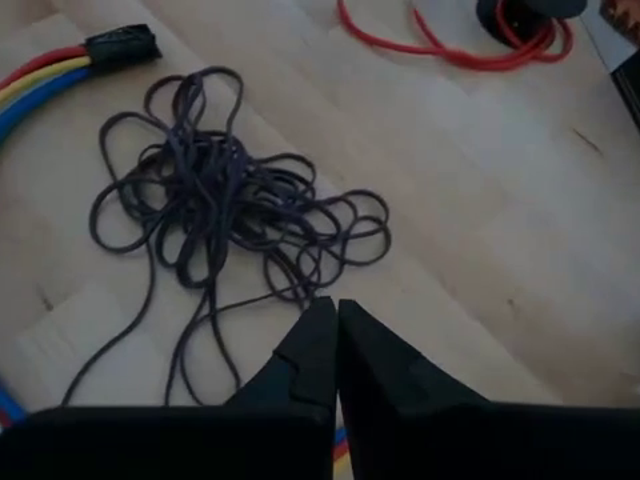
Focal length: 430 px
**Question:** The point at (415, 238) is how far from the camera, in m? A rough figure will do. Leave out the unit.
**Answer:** 0.25

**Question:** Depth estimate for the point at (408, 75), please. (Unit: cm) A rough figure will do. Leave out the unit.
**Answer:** 30

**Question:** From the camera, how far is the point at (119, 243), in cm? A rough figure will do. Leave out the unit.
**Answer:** 21

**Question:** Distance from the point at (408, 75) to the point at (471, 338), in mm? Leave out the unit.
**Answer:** 178

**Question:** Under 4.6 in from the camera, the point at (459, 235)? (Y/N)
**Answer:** N

